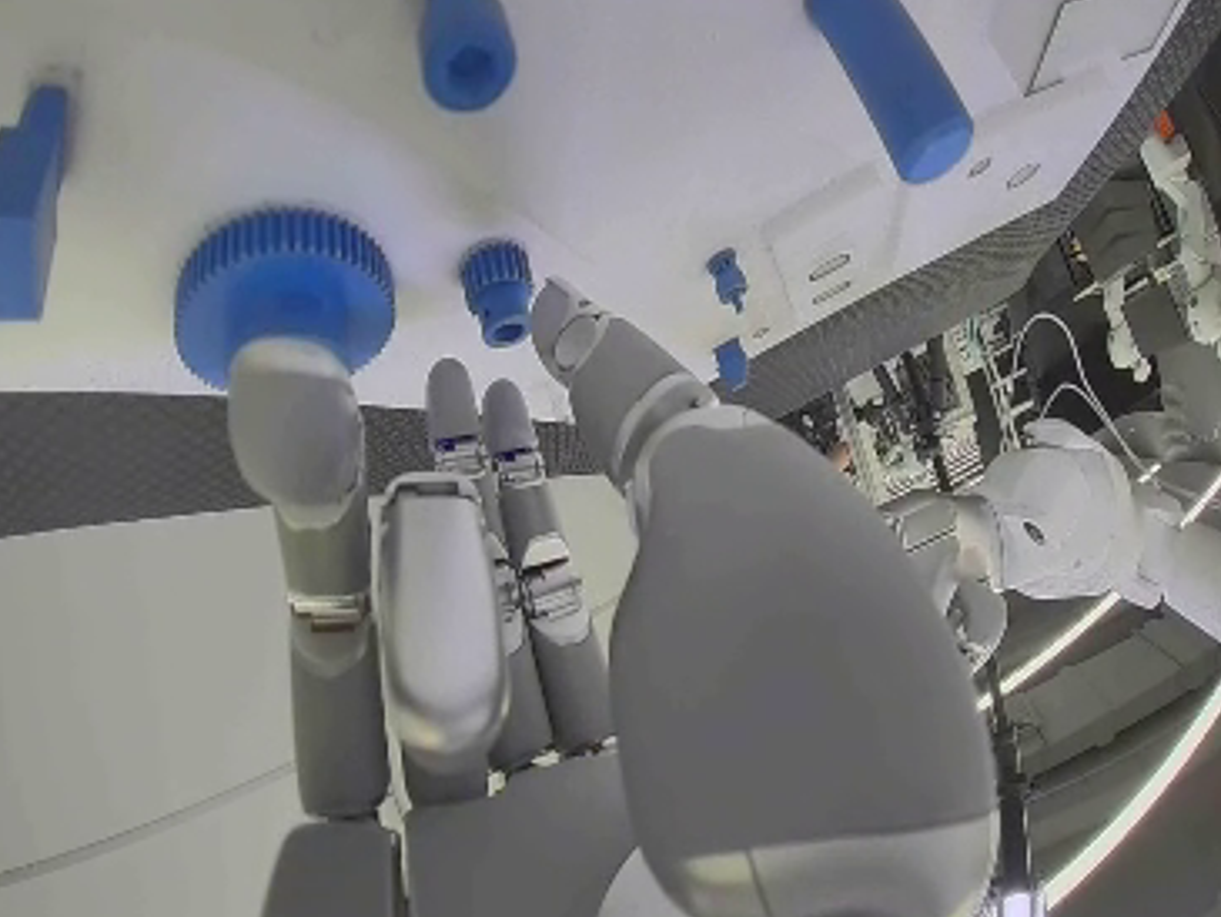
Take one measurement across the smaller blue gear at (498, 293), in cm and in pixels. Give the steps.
Real size ~ 2.0 cm
Endpoints: (466, 303), (531, 284)
Size in pixels = sqrt((531 - 466)**2 + (303 - 284)**2) = 68 px
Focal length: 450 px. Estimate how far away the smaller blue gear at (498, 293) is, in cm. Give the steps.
Distance from the camera = focal length * real size / size in pixels = 450 * 2.0 / 68 = 13.2 cm
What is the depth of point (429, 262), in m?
0.119
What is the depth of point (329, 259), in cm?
8.7
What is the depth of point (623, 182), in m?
0.119
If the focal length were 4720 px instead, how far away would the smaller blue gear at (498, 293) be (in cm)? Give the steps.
Distance from the camera = focal length * real size / size in pixels = 4720 * 2.0 / 68 = 138.8 cm
